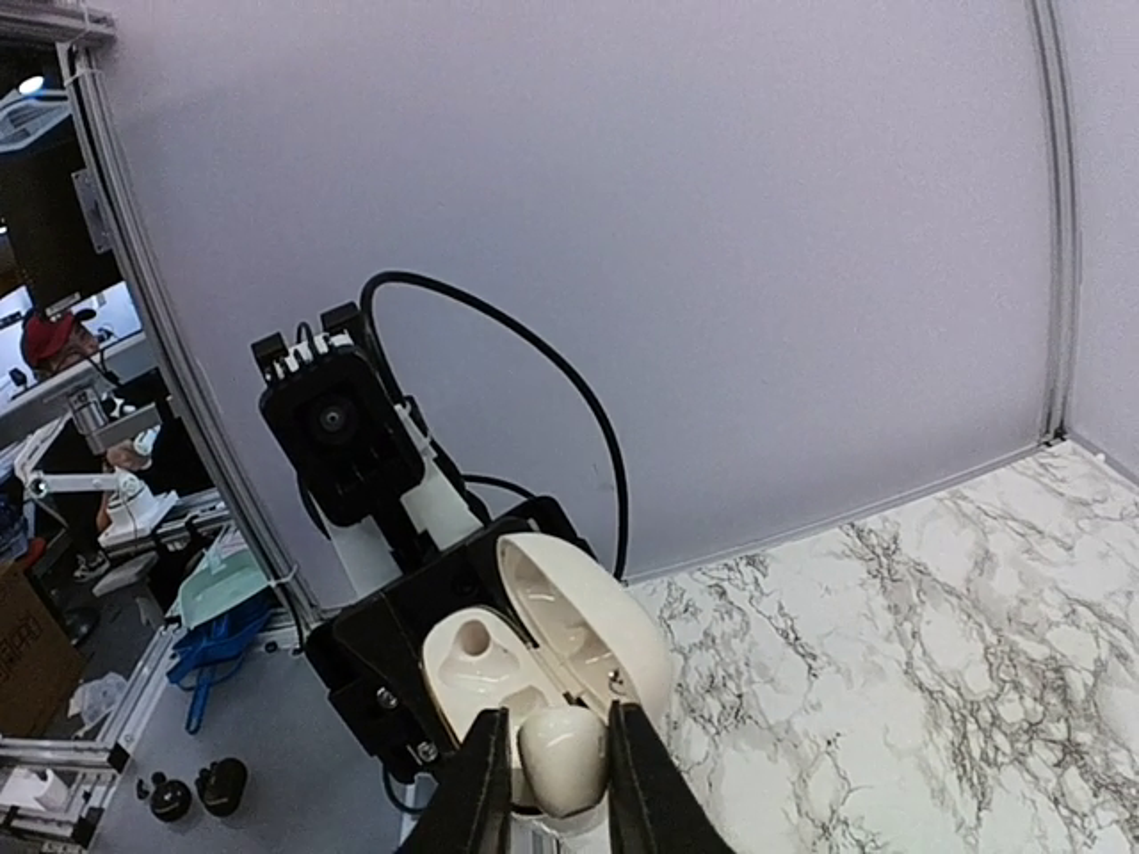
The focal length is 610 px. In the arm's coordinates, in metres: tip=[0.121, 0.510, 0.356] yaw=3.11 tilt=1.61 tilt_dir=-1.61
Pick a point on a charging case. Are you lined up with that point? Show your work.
Charging case: at (598, 653)
Going straight down, the gripper lands at: (561, 733)
Gap right in the image ≈ 0.007 m
Gap up in the image ≈ 0.020 m
Image right, in the arm's axes = (cos(yaw), sin(yaw)) = (cos(3.11), sin(3.11)) = (-1.000, 0.032)
Image up, in the arm's axes = (-sin(yaw), cos(yaw)) = (-0.032, -1.000)
Move = gap right * image right + gap up * image up = 0.007 * (-1.000, 0.032) + 0.020 * (-0.032, -1.000) = (-0.008, -0.020) m
Goal = tip + move = (0.121, 0.510) + (-0.008, -0.020) = (0.113, 0.490) m
Length of the move = sqrt((-0.008)^2 + (-0.020)^2) = 0.022 m
Lined up (within 0.02 m)? 0.022 >= 0.02, so no
